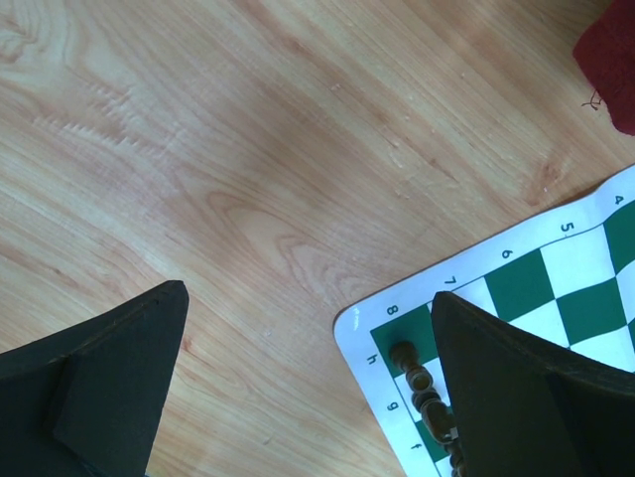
the surface at (480, 438) vs the surface at (162, 249) farther: the surface at (162, 249)
the surface at (402, 277) distance from lens: 24.6 cm
the surface at (216, 196) depth estimate: 21.9 cm
the surface at (124, 444) depth (from camera): 10.1 cm
distance the surface at (402, 277) to the surface at (216, 196): 11.3 cm
nearest to cam (the surface at (437, 455)|the surface at (197, 44)): the surface at (197, 44)
